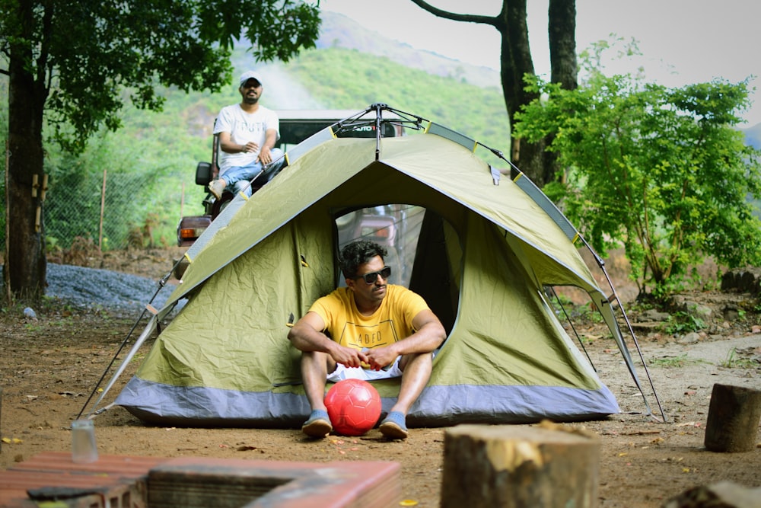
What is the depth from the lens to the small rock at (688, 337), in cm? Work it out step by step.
Edges: (677, 340), (700, 337)
Real size across the view ≈ 22.7 cm
Size in pixels = √((700 - 677)² + (340 - 337)²) = 23 px
Focal length ≈ 770 px
Distance from the camera = focal length × real size / size in pixels = 770 × 22.7 / 23 = 760.0 cm
